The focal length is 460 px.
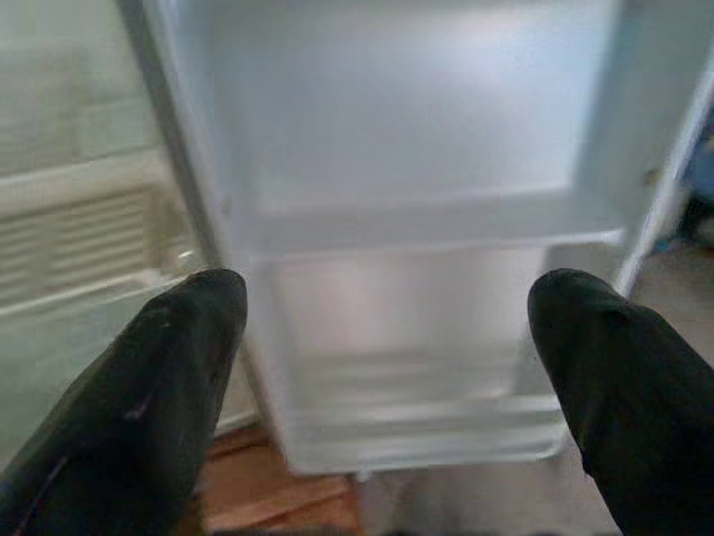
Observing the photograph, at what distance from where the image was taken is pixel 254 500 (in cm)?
66.6

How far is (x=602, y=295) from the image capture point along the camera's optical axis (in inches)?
3.27

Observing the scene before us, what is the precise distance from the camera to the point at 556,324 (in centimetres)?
9.1

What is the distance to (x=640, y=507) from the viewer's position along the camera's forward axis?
0.066m

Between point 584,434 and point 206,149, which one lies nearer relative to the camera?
point 584,434

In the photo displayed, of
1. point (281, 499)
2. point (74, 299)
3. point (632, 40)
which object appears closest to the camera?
point (632, 40)

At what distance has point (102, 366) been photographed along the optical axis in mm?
63

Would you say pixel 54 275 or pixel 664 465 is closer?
pixel 664 465

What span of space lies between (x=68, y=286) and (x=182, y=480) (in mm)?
553

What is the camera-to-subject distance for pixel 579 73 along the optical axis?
1.075 feet

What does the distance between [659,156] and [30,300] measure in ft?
2.039

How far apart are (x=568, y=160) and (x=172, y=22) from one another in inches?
11.98

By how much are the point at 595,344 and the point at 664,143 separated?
30.4 centimetres

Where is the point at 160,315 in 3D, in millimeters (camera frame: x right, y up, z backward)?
(-32, -8, -73)

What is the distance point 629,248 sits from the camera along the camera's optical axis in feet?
1.132

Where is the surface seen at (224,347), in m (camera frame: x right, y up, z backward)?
(-0.026, -0.015, -0.088)

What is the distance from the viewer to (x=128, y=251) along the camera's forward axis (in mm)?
564

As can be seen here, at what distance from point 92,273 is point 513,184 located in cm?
48.5

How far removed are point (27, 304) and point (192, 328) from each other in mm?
557

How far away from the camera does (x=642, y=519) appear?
0.066 meters

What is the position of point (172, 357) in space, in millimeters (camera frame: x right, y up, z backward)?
(-27, -13, -66)

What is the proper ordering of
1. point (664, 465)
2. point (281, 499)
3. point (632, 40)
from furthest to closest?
point (281, 499), point (632, 40), point (664, 465)

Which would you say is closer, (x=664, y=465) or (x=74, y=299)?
(x=664, y=465)
